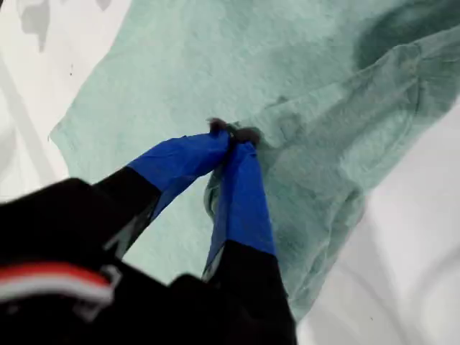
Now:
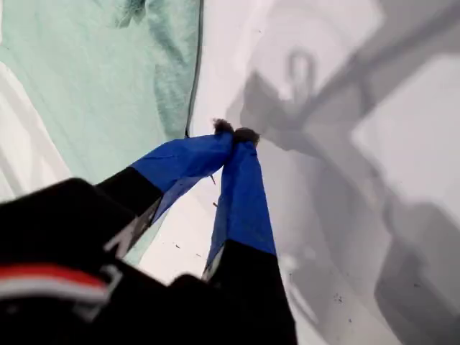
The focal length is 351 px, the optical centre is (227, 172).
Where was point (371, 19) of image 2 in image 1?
out of view
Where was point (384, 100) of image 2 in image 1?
out of view
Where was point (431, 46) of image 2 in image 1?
out of view
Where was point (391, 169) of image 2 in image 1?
out of view
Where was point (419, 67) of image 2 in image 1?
out of view
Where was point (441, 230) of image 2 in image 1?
out of view
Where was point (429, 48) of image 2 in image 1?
out of view
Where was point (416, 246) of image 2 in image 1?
out of view
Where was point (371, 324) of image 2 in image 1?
out of view
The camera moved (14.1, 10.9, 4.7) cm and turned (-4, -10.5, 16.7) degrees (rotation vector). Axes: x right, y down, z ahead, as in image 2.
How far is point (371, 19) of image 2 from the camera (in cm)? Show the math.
Same point in image 1: out of view, so can't triangulate
Depth ≈ 13.1 cm
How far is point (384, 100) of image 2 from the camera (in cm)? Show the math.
Same point in image 1: out of view, so can't triangulate
Depth ≈ 13.6 cm
